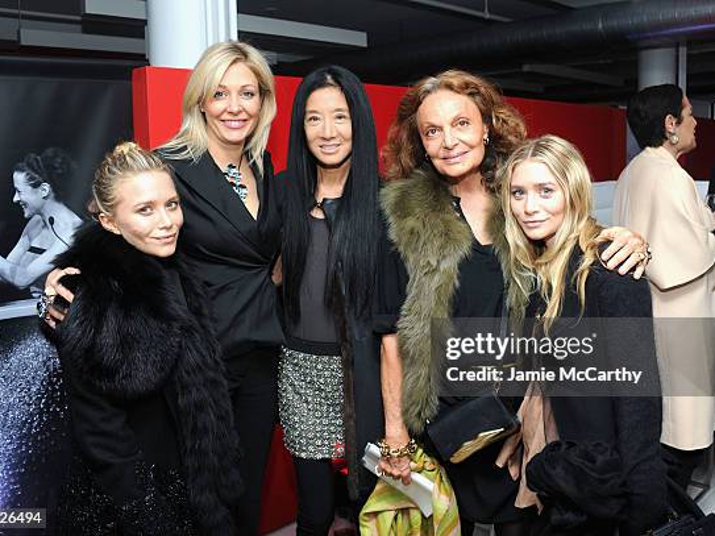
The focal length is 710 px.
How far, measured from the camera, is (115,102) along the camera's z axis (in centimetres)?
268

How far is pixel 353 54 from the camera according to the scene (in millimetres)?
8656

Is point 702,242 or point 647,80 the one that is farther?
point 647,80

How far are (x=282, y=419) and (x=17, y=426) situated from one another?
1.05 m

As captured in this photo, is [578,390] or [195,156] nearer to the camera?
[578,390]

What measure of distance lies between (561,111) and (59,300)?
12.0 feet

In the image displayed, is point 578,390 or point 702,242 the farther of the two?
point 702,242

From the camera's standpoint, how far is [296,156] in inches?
85.4

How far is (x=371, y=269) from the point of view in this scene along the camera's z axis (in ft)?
6.78

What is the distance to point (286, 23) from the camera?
27.8 feet

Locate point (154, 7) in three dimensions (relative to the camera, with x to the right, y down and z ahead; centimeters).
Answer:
(-80, -103, 282)

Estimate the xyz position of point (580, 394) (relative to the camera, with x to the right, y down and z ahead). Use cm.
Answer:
(53, 30, 169)

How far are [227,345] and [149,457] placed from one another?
1.31 ft

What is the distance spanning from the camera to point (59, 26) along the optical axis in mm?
8464

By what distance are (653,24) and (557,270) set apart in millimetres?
4607

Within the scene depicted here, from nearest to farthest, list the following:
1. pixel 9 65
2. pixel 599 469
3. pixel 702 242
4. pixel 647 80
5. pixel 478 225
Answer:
pixel 599 469 < pixel 478 225 < pixel 9 65 < pixel 702 242 < pixel 647 80

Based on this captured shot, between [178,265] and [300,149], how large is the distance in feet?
1.69

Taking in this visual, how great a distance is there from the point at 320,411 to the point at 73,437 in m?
0.71

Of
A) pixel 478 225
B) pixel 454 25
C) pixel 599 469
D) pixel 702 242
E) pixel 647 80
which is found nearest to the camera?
pixel 599 469

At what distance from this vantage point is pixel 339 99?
209 centimetres

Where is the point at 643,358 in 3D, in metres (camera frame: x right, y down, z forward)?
(0.63, 0.20, 1.58)

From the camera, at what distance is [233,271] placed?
2114mm

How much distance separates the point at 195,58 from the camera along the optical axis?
279 centimetres
